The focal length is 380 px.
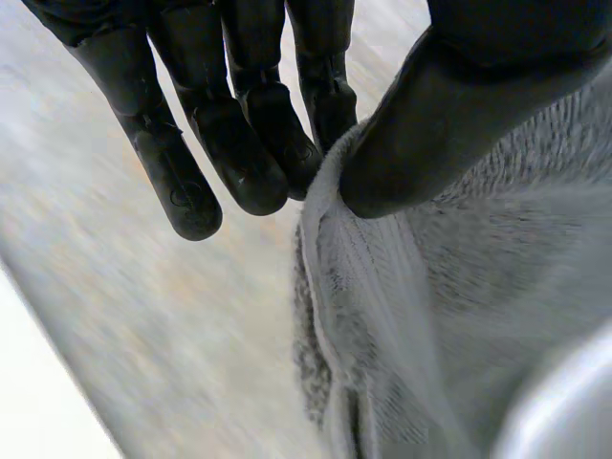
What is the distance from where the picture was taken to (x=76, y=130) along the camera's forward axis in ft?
1.77

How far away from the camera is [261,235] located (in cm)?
52.1

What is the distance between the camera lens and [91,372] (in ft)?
1.59

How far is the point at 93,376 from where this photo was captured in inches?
19.09

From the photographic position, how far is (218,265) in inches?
20.18

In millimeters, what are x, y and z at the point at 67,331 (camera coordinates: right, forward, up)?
(-318, 494, -131)

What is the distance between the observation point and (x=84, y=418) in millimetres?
473

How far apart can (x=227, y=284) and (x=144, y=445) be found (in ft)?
0.74

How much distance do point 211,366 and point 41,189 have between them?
0.34 m

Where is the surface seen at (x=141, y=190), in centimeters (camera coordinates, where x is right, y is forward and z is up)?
(-23.4, 52.7, 5.9)

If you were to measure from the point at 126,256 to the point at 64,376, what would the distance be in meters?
0.17

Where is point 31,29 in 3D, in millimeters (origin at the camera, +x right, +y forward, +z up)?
(-417, 564, 308)

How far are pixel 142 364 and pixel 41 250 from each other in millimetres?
212

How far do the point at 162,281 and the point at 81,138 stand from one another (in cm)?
24.2

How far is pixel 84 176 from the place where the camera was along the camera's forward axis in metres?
0.53

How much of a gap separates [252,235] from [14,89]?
1.359 ft

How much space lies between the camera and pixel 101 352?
0.49 metres

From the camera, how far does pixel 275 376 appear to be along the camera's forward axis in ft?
1.61
